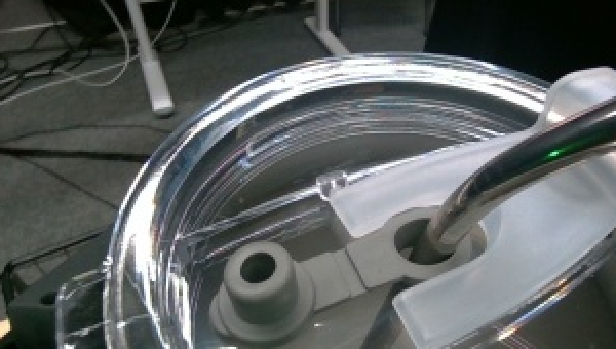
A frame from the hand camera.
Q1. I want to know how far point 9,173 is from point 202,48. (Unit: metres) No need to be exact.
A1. 0.9 m

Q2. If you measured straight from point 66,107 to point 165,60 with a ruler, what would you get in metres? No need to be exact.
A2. 0.4 m

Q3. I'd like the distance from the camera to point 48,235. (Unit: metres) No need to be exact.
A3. 1.3 m

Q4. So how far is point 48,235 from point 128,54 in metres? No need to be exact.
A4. 0.9 m

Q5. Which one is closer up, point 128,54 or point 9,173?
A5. Point 9,173

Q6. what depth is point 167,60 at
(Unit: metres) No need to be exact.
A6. 1.9 m

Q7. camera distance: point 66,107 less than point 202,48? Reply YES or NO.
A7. YES

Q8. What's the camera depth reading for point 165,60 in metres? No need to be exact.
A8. 1.9 m

